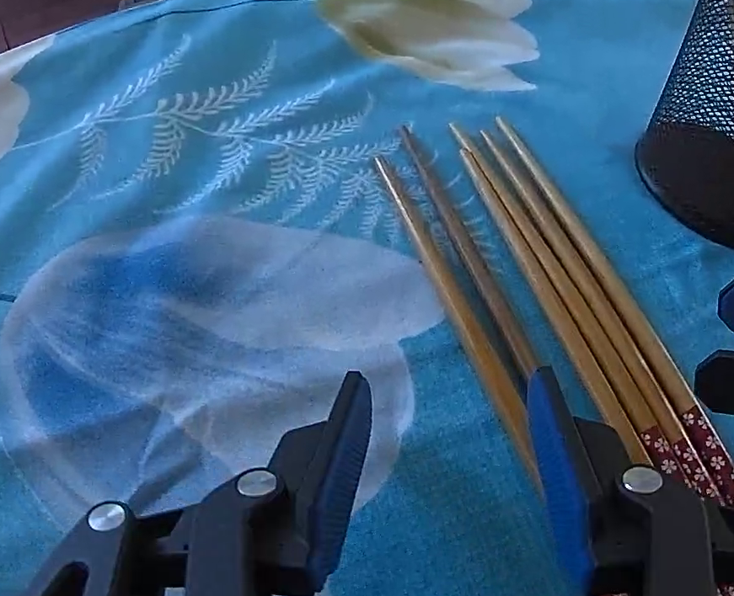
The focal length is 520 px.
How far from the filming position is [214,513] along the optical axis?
76 mm

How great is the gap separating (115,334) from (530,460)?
12.6 cm

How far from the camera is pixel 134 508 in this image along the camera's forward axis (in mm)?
118

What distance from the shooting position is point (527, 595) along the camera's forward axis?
107 millimetres

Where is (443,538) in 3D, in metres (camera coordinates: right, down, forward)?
(0.017, 0.059, 0.117)

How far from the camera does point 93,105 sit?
209 mm

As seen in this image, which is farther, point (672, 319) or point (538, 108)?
point (538, 108)

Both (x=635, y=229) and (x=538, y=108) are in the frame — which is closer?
(x=635, y=229)

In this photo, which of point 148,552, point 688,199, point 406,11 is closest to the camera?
point 148,552

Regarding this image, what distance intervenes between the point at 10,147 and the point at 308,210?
158mm

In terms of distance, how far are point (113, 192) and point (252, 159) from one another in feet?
0.187

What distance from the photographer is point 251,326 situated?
5.98 inches

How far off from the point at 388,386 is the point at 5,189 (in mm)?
182

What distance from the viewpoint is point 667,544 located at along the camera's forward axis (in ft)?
0.194

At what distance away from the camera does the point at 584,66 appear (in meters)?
0.245

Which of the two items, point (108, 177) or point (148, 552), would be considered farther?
point (108, 177)

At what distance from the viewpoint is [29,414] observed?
0.428 feet

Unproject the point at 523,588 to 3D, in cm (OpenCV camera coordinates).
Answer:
(3.5, 7.2, 10.8)

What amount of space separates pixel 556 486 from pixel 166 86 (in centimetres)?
22.1

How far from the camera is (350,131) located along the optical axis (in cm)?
20.5

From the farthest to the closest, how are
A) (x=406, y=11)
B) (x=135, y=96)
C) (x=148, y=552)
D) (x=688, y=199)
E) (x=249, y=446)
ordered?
(x=406, y=11) → (x=135, y=96) → (x=688, y=199) → (x=249, y=446) → (x=148, y=552)

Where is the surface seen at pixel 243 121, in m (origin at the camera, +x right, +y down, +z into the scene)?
(-0.054, -0.073, 0.207)

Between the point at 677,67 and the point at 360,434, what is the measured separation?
0.184 meters
